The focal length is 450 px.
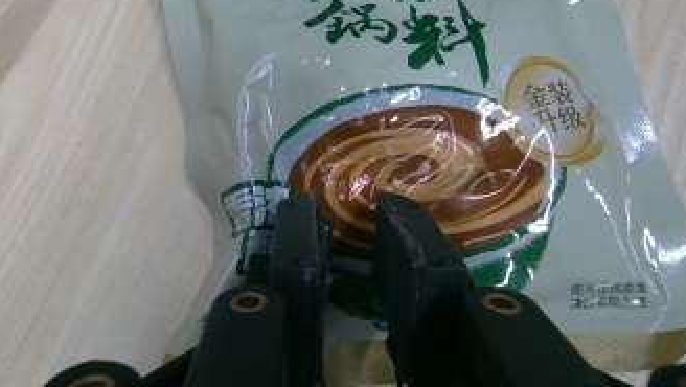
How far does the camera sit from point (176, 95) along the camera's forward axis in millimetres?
126

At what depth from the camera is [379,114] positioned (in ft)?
0.299

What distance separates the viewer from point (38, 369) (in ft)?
0.343

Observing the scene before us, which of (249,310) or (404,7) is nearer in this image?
(249,310)

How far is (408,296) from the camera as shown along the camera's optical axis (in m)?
0.072

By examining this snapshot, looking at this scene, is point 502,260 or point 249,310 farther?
point 502,260

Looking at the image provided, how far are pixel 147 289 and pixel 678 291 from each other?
123 mm

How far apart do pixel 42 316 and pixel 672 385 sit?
12.7cm

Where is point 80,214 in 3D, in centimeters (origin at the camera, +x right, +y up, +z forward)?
(-7.0, -0.6, 11.5)

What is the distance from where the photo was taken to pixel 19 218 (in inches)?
4.49

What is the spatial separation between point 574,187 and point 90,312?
0.392 ft

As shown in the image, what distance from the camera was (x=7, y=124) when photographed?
0.396 feet

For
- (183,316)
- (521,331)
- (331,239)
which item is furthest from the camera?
(183,316)

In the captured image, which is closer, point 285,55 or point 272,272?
point 272,272

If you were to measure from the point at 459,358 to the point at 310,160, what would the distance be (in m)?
0.044

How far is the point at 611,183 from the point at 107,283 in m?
0.124

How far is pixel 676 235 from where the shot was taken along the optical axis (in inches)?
4.25

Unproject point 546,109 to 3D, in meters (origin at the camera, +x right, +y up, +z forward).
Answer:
(0.045, 0.018, 0.104)

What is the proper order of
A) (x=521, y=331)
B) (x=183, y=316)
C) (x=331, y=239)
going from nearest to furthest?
(x=521, y=331)
(x=331, y=239)
(x=183, y=316)

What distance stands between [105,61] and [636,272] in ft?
0.481

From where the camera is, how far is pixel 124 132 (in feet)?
0.400

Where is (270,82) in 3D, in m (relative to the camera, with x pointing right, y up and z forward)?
(-0.015, 0.023, 0.095)

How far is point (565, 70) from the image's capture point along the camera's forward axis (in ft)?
0.383
